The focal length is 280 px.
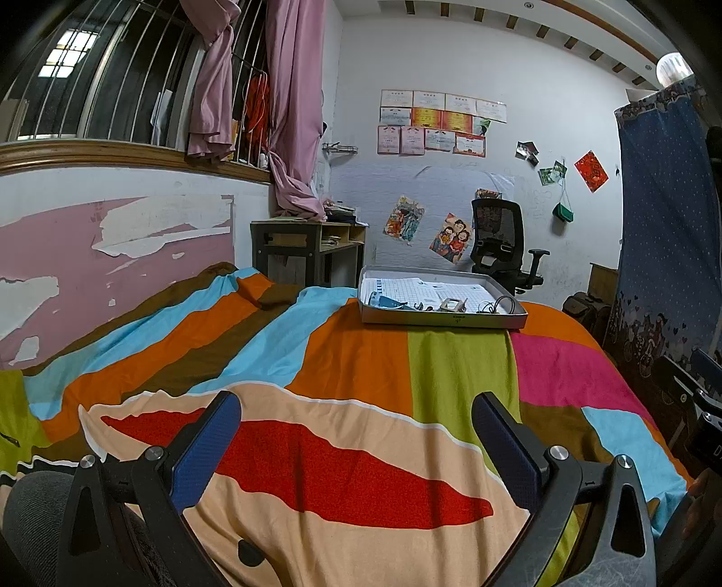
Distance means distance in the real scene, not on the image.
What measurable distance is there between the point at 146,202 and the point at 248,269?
0.55 meters

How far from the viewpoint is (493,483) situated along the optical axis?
0.25 metres

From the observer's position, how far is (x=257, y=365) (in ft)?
1.68

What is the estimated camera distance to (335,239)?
1596 millimetres

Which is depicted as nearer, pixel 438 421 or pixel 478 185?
pixel 438 421

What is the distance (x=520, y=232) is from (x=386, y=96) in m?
1.71

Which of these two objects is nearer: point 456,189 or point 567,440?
point 567,440

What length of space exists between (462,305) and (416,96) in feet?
7.87

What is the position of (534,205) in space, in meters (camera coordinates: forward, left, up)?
(1.935, -1.555, 0.960)

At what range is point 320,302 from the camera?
75.7 cm

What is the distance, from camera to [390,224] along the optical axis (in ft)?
7.60

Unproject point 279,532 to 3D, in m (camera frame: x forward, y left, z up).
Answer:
(0.175, 0.066, -0.184)

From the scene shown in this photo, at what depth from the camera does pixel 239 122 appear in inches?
42.05

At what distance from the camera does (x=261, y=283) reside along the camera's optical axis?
1.05 metres

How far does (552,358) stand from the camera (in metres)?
0.45

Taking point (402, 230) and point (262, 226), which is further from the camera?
point (402, 230)

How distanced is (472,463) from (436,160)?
2.38 meters

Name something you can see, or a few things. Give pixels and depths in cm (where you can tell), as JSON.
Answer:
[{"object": "black office chair", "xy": [501, 244], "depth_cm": 165.6}, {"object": "blue patterned curtain", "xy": [668, 217]}, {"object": "small blue box", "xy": [384, 302], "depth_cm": 53.9}, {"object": "striped multicolour bedspread", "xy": [352, 361], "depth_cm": 45.1}, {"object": "shallow grey tray", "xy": [445, 320], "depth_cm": 49.6}, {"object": "wooden desk", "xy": [307, 244], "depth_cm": 130.5}]
